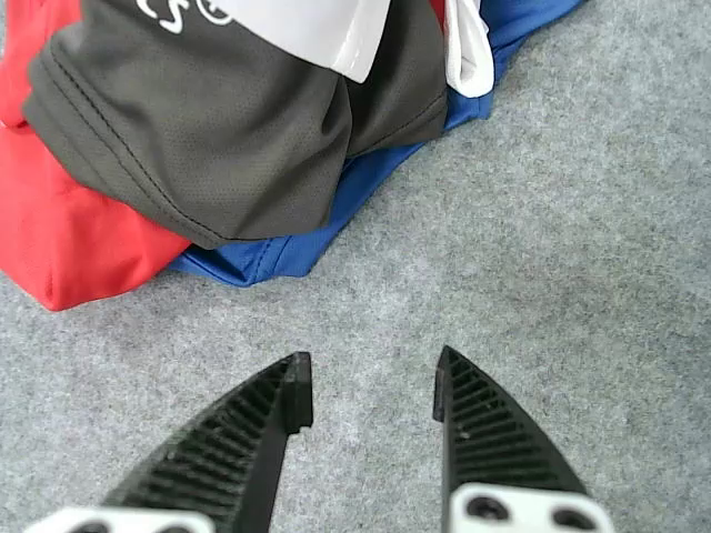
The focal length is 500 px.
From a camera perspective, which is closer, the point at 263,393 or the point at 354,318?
the point at 263,393

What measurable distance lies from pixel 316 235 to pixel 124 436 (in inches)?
5.47

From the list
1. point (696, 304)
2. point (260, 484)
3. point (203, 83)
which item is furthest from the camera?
point (696, 304)

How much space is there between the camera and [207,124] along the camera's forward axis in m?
0.157

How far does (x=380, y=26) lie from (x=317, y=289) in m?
0.116

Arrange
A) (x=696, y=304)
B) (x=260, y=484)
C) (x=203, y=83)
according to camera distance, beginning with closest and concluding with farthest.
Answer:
1. (x=260, y=484)
2. (x=203, y=83)
3. (x=696, y=304)

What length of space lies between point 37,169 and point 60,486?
6.46 inches

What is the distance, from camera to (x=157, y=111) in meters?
0.157

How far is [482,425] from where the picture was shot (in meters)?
0.094

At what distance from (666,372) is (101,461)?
10.42 inches

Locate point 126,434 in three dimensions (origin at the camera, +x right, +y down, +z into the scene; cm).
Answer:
(-10.6, 8.4, 24.8)

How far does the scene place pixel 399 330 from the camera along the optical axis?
0.746 ft

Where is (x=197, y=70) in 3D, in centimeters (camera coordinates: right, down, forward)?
(-4.3, -5.6, 14.9)

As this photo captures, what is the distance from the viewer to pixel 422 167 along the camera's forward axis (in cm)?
22.3

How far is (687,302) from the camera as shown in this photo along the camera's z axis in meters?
0.214

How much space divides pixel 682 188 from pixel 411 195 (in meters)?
0.112

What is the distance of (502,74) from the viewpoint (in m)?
0.217

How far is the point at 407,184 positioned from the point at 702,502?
0.189m

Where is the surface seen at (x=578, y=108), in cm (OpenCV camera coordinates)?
(10.0, -6.5, 21.4)

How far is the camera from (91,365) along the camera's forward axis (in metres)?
0.248

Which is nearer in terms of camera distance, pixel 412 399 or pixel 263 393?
pixel 263 393

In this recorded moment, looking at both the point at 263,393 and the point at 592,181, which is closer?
the point at 263,393

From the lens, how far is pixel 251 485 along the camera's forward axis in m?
0.085
